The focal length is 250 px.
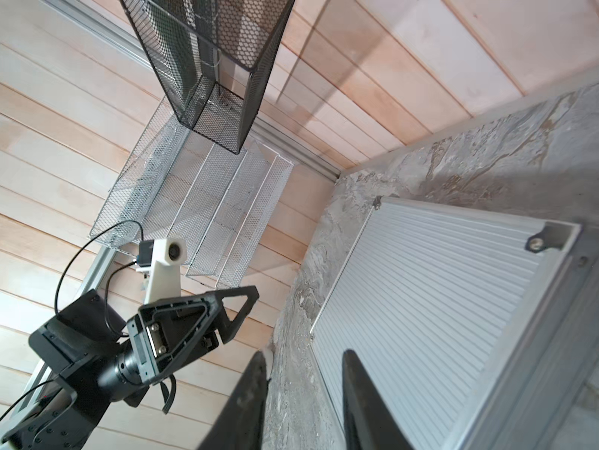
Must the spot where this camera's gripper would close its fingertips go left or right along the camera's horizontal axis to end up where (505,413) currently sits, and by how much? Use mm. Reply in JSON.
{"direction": "right", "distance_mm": 107}

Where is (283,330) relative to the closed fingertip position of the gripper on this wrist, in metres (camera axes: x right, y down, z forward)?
(-0.042, 0.184, 0.509)

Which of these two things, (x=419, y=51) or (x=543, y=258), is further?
(x=419, y=51)

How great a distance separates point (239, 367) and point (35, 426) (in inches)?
18.89

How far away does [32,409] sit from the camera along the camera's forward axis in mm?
271

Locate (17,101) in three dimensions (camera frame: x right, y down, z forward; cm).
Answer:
(-60.0, -24.4, 54.4)

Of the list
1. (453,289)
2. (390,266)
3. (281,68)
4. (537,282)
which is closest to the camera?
(537,282)

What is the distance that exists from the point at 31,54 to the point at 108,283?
1.589ft

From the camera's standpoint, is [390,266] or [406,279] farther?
[390,266]

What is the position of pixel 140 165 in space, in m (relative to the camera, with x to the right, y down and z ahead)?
(-0.354, -0.124, 0.568)

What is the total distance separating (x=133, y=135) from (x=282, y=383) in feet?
1.98

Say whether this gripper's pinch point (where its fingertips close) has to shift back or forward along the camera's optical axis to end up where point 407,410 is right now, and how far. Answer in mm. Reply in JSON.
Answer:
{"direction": "forward", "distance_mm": 70}

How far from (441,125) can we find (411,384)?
13.90 inches

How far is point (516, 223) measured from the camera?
149 millimetres

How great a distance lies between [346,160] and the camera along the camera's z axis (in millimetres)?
633

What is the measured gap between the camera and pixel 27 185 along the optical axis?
55.4cm

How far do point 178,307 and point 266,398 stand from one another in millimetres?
207

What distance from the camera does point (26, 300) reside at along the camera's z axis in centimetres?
56.4

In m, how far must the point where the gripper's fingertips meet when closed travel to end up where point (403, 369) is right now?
0.12

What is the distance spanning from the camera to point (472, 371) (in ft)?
0.46

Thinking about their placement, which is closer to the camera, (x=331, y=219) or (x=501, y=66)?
(x=501, y=66)

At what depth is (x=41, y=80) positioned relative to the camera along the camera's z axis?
0.55 metres

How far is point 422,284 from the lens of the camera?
19.7cm

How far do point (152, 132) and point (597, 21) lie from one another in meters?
0.70

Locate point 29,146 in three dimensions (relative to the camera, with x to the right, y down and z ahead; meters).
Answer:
(-0.581, -0.158, 0.552)

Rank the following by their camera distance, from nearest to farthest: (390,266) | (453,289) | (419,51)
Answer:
(453,289) → (390,266) → (419,51)

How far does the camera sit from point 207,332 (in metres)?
0.27
